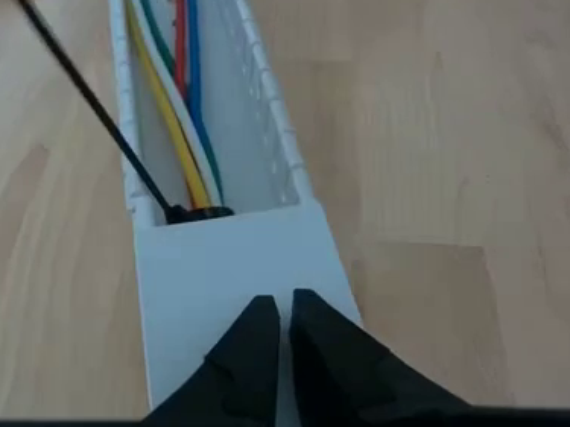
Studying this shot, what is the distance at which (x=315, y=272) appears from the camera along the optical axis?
11.9cm

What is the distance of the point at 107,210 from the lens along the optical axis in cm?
18.4

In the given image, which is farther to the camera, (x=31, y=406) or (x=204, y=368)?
(x=31, y=406)

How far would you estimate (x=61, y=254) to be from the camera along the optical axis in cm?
17.2

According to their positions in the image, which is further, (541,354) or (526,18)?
(526,18)

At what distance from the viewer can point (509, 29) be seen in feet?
0.850

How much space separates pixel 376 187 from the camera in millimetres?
198

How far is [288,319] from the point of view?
9.6 cm

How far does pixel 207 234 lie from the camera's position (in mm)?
123

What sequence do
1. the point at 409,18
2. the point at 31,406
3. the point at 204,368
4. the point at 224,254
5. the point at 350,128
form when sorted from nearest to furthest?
the point at 204,368 → the point at 224,254 → the point at 31,406 → the point at 350,128 → the point at 409,18

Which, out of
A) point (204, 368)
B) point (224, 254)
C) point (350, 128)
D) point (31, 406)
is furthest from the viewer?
point (350, 128)

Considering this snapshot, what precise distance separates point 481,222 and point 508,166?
3.2 centimetres

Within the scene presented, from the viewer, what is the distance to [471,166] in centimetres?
20.7

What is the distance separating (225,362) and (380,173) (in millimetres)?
144

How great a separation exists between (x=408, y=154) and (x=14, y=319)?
0.162 m

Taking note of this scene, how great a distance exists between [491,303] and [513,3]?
0.178 m

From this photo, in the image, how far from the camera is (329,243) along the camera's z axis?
4.88 inches

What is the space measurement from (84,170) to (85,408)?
9.6 cm

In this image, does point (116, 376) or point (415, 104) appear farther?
point (415, 104)

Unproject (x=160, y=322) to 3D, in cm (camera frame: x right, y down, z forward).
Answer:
(-2.8, 2.5, 10.9)

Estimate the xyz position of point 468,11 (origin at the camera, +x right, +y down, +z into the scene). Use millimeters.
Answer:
(93, -103, 266)

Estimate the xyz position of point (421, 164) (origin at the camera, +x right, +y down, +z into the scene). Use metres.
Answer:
(0.054, -0.019, 0.205)

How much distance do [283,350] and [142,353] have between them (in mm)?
78
